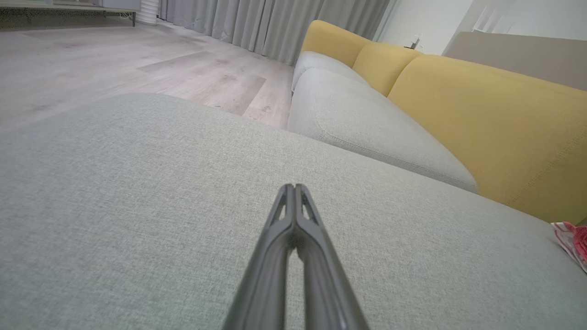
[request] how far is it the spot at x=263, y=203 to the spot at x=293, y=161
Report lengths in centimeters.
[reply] 9.8
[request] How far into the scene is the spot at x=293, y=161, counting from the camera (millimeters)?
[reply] 297
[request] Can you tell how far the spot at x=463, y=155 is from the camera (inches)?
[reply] 31.2
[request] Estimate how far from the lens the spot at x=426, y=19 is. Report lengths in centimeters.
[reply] 190.6
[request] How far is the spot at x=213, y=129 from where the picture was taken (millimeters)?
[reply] 309
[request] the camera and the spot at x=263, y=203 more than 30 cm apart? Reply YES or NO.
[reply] NO
